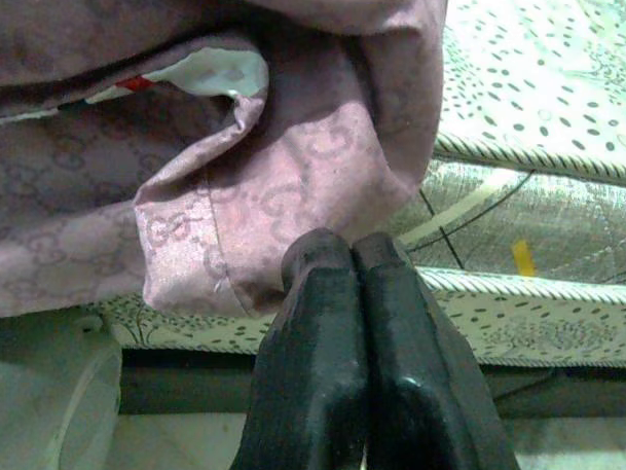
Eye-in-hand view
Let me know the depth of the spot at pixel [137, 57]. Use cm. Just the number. 11.4
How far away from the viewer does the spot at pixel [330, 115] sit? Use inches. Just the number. 4.7
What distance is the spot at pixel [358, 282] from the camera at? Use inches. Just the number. 3.1
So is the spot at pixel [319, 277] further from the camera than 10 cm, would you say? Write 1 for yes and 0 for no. 0
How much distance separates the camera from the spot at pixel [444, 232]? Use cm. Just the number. 21.4
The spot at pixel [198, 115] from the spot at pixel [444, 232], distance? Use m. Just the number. 0.136
